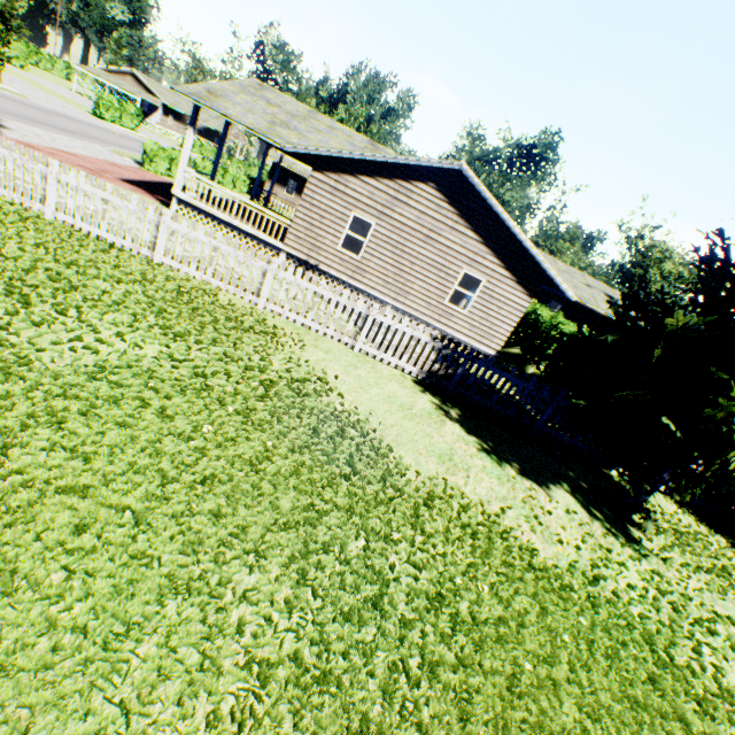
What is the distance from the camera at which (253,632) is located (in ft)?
8.79

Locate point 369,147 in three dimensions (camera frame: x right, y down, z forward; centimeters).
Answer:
(8, -1040, 1738)

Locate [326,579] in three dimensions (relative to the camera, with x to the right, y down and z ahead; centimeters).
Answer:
(-37, 191, 332)

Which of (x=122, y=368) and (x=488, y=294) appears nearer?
(x=122, y=368)

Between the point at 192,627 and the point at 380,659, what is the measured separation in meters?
1.47

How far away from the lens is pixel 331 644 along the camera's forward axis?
2859 mm

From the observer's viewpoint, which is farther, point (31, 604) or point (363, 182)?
point (363, 182)

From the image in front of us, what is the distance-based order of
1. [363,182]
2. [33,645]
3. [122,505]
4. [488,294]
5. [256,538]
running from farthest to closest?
[488,294] > [363,182] > [256,538] > [122,505] > [33,645]

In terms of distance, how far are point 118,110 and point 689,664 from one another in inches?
2253

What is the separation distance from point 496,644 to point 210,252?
1117 cm

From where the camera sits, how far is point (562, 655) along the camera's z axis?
3.64 m

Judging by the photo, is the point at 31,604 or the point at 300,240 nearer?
the point at 31,604

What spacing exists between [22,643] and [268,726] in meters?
1.50

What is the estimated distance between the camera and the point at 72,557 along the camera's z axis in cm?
253

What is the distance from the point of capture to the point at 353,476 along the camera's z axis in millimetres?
4727

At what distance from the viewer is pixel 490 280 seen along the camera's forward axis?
49.2 feet

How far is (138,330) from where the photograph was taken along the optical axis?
5.44 metres

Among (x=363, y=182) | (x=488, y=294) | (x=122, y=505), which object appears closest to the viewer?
(x=122, y=505)

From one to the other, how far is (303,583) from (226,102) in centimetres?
1732

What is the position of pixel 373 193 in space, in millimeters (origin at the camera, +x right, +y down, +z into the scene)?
(247, -6798, 14359)

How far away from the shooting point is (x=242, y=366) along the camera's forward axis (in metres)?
5.81

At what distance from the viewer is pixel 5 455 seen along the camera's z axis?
9.75 feet

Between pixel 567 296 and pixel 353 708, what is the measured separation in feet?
49.7
